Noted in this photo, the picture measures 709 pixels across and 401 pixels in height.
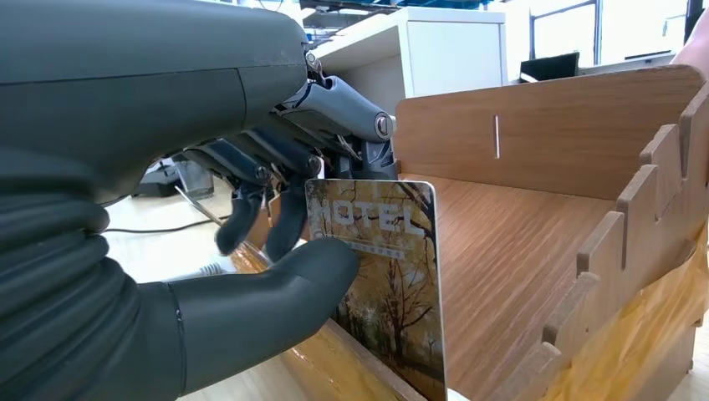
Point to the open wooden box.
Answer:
(518, 243)

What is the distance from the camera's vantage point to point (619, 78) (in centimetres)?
17.9

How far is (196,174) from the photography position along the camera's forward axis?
2.578 feet

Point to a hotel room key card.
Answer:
(388, 275)
